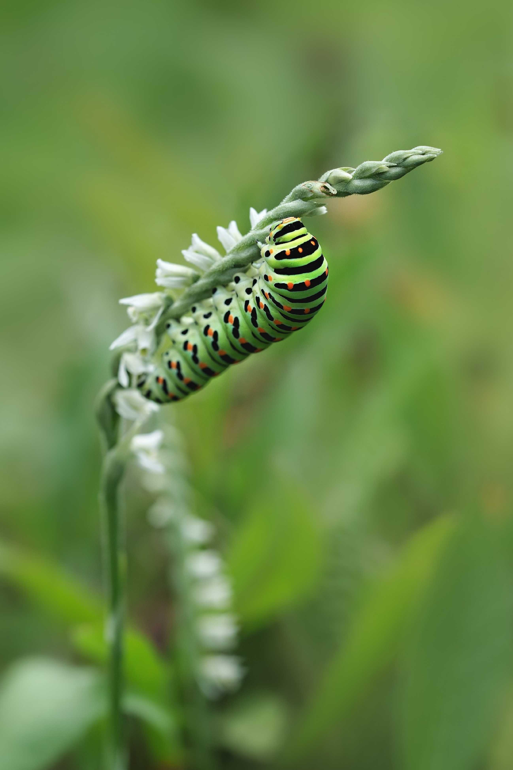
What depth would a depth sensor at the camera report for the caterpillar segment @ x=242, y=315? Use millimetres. 148 mm.
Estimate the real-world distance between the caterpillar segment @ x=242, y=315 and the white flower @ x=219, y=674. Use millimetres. Close to 85 mm.
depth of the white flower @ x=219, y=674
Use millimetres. Looks like 206 mm.
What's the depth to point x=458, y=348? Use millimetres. It's roughly 272 mm from the lens.
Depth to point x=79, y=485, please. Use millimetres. 237 mm, roughly.
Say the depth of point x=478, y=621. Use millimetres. I'd estimate 187 mm.
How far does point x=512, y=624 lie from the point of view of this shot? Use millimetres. Close to 188 mm.
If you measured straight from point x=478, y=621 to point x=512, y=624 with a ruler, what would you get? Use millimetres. Close to 6 mm.
